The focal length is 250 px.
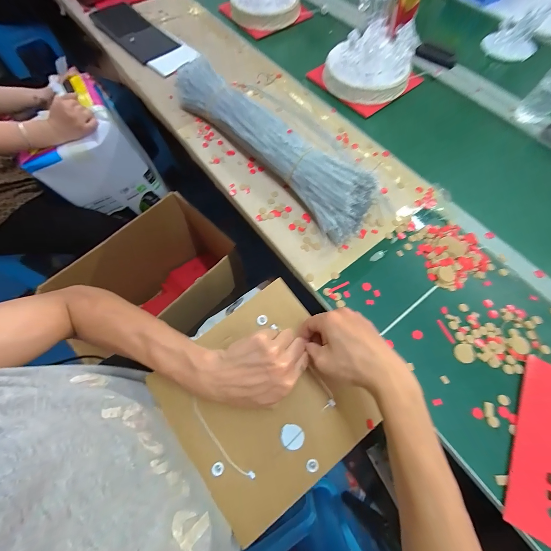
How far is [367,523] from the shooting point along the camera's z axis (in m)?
0.808

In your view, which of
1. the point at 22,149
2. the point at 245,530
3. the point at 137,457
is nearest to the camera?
the point at 137,457

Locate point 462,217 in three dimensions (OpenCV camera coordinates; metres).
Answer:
(0.367, -0.114, 0.482)

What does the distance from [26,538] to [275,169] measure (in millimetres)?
510

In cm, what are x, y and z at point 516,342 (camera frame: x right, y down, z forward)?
(37.9, 10.5, 38.6)

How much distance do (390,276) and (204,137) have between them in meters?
0.497

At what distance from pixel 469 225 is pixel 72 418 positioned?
637 mm

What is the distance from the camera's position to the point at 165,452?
25.0 centimetres

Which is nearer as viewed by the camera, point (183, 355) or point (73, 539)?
point (73, 539)

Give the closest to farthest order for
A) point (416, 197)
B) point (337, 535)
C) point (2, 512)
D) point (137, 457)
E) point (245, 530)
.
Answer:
1. point (2, 512)
2. point (137, 457)
3. point (245, 530)
4. point (416, 197)
5. point (337, 535)

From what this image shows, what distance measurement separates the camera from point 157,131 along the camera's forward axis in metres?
1.192

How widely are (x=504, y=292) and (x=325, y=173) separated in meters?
0.365

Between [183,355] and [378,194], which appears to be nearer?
[183,355]

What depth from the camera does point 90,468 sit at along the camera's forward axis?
0.169 metres

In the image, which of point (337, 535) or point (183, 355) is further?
point (337, 535)

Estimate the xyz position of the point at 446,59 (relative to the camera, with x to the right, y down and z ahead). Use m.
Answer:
(0.453, -0.575, 0.654)

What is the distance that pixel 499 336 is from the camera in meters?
0.390

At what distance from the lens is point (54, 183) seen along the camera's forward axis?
0.712m

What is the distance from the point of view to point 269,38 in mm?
738

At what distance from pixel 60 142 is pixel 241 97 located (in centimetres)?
54.2

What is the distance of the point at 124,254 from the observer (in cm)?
102.9

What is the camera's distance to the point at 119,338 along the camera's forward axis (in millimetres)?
294

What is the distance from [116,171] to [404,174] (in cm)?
77.4
